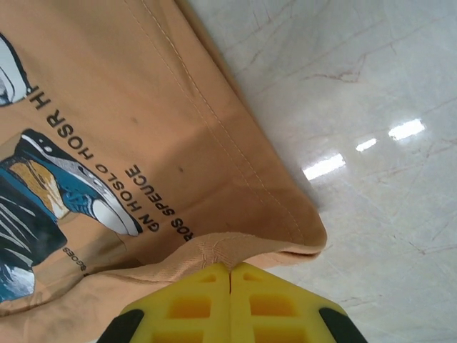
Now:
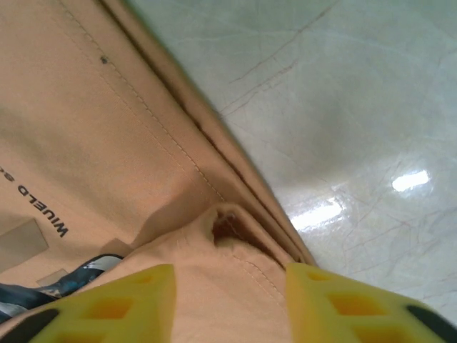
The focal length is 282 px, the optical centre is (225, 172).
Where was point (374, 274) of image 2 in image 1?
out of view
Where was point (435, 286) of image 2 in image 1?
out of view
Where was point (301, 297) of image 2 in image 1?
on the gripper
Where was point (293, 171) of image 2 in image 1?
out of view
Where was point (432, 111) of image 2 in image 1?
out of view
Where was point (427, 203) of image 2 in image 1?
out of view
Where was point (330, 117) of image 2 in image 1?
out of view
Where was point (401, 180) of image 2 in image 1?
out of view
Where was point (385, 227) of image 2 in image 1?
out of view
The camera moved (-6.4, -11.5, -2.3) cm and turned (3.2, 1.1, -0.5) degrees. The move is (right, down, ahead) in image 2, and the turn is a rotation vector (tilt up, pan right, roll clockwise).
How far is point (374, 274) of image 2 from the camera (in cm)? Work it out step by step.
Same point in image 1: out of view, so can't triangulate
Depth ~ 12.4 cm
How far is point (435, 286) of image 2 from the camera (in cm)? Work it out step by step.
Same point in image 1: out of view, so can't triangulate
Depth ~ 12.2 cm
